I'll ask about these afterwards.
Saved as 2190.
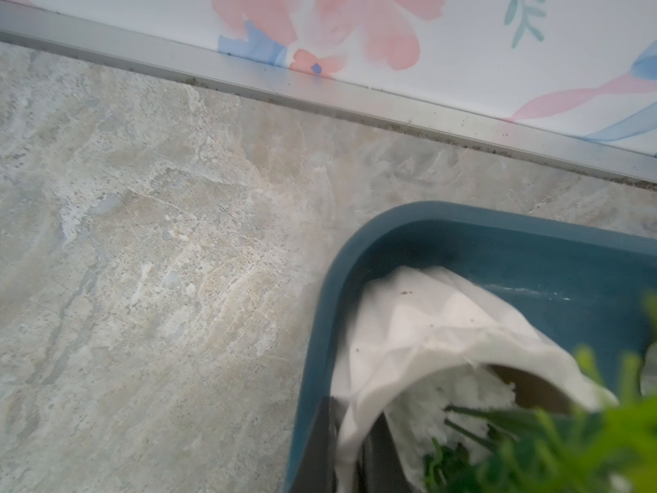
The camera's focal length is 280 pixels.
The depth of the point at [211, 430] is 17.2 cm.
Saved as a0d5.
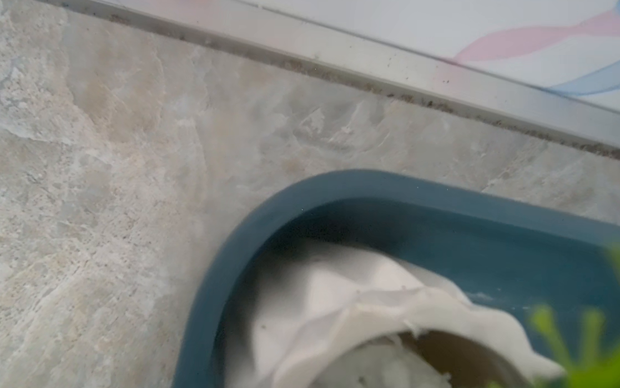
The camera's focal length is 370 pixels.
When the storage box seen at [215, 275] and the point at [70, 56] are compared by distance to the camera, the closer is the storage box seen at [215, 275].
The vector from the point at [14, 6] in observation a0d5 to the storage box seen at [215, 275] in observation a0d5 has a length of 15.4 cm.
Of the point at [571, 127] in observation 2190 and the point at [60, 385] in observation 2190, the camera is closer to the point at [60, 385] in observation 2190.
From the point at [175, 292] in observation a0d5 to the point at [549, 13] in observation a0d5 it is 21.6 cm.
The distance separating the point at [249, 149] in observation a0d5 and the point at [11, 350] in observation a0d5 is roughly 12.7 cm.
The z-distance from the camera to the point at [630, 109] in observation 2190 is 18.5 cm.
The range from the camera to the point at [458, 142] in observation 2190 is 20.8 cm.
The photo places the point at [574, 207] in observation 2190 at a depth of 19.8 cm.
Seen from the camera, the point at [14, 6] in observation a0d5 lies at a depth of 14.8 cm.
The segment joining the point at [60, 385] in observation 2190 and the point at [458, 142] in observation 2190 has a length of 30.1 cm.
